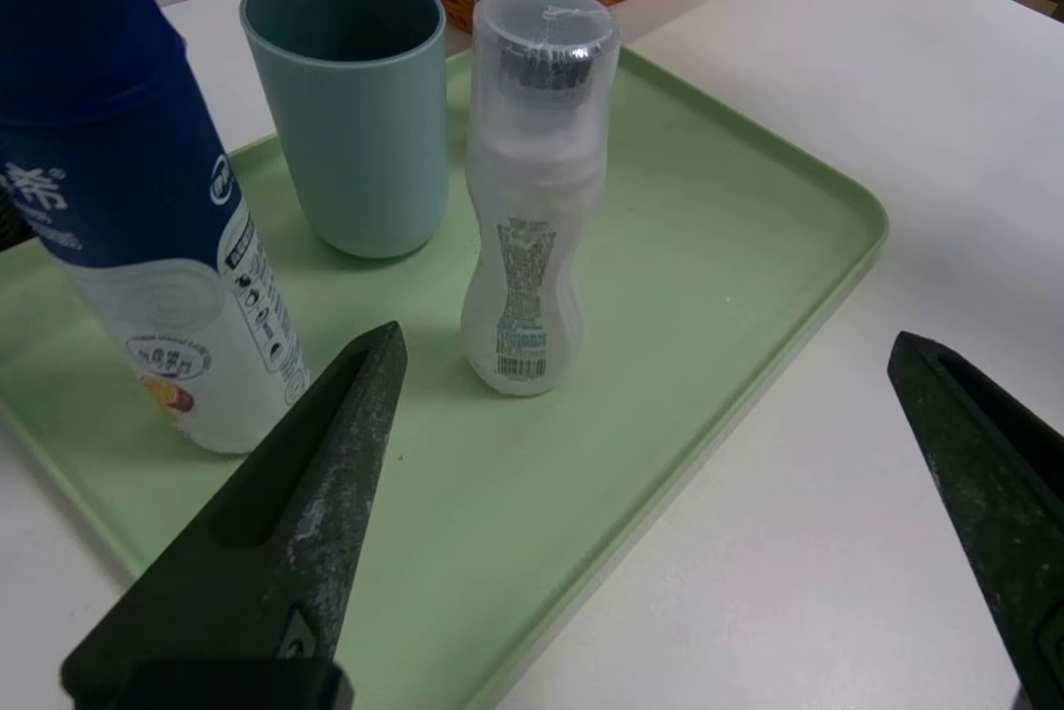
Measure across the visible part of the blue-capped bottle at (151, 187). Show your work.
Actual span ≈ 4.9 cm
Endpoints: (56, 258), (219, 137)
Apparent span = √((219 - 56)² + (258 - 137)²) = 203 px
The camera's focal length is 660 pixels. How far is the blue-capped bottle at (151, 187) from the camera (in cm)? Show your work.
Depth = focal length · actual span / apparent span = 660 · 4.9 / 203 = 15.9 cm
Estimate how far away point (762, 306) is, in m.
0.325
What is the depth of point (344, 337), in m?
0.282
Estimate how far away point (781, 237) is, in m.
0.358
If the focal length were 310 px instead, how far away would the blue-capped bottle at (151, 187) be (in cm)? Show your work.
Depth = focal length · actual span / apparent span = 310 · 4.9 / 203 = 7.5 cm
